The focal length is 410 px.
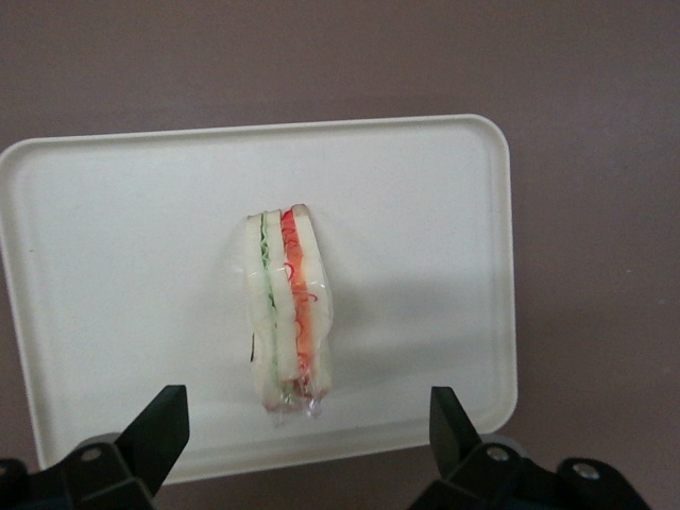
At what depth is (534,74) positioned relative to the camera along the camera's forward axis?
329mm

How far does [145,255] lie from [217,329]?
7.6 centimetres

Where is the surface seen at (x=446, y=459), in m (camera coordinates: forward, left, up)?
(0.124, -0.031, -0.060)

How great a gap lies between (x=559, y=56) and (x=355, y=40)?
167mm

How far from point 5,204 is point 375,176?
10.39 inches

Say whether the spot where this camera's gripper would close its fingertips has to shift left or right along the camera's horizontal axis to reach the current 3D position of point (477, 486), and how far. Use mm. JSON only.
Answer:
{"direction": "right", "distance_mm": 42}

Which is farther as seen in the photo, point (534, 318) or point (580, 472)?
point (534, 318)

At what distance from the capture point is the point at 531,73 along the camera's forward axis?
32.8 cm

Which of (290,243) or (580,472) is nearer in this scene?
(580,472)

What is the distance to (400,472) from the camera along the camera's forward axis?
13.60 inches

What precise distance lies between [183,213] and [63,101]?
11.1 cm

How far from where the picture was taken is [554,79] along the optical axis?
33.1cm

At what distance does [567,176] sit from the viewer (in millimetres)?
340

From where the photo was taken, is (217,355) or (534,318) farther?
(534,318)

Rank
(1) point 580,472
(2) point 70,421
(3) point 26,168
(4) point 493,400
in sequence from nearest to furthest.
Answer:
(1) point 580,472, (3) point 26,168, (2) point 70,421, (4) point 493,400

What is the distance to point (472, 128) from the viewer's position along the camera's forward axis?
32.5 centimetres

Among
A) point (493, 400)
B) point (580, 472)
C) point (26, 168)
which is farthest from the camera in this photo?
point (493, 400)

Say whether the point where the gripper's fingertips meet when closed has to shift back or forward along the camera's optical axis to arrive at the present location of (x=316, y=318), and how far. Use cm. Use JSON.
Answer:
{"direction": "forward", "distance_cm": 10.6}

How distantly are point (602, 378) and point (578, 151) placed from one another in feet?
0.654

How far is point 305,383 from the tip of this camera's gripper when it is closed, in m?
0.100

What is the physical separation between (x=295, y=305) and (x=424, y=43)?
22.2 centimetres

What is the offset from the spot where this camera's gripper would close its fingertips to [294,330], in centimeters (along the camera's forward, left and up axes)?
(10.2, 1.9, 0.7)

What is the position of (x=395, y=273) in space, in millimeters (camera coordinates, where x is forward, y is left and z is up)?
(327, -42, -10)

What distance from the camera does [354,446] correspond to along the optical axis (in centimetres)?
33.8

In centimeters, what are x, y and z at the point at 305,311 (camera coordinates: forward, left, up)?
(27.0, 2.4, -3.4)

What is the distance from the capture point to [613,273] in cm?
35.4

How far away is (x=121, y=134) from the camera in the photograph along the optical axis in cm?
29.2
